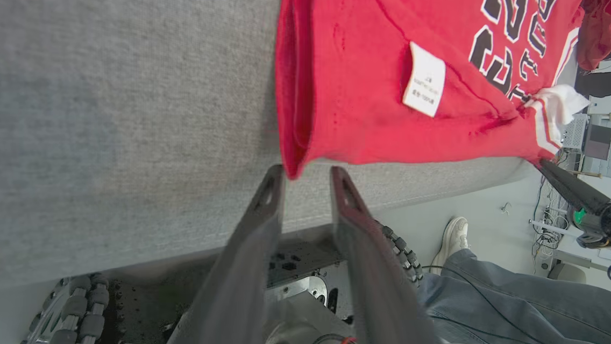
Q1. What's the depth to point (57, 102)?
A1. Maybe 6.3 centimetres.

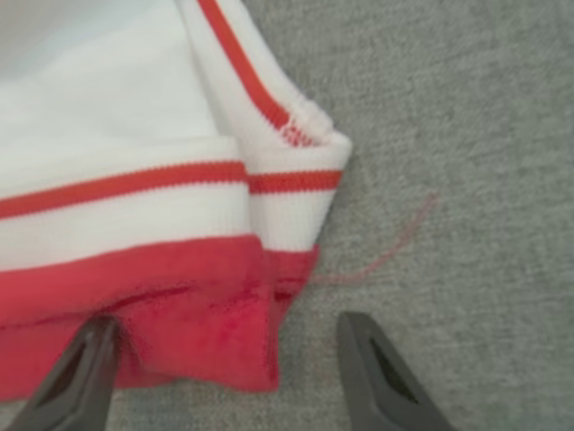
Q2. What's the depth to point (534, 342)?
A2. Maybe 9.3 centimetres.

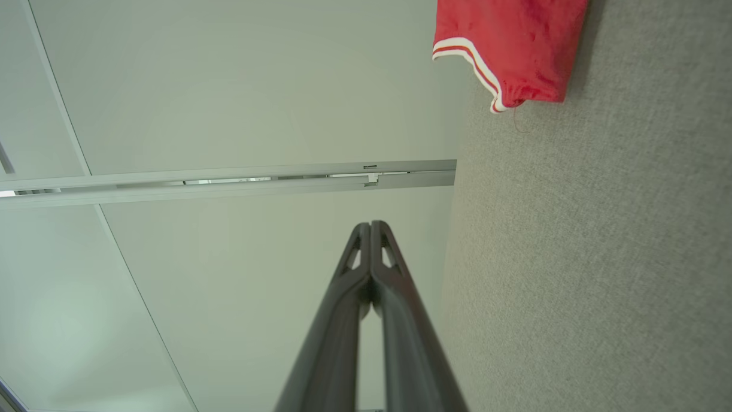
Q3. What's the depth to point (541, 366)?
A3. Maybe 21.5 centimetres.

